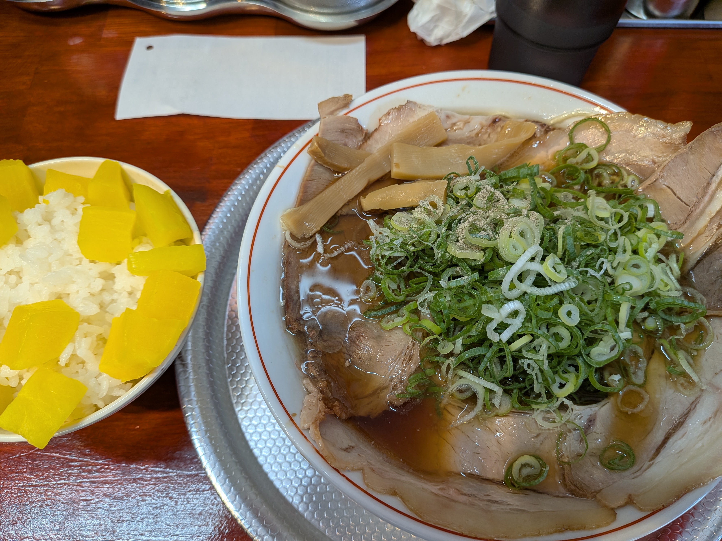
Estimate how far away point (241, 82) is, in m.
0.342
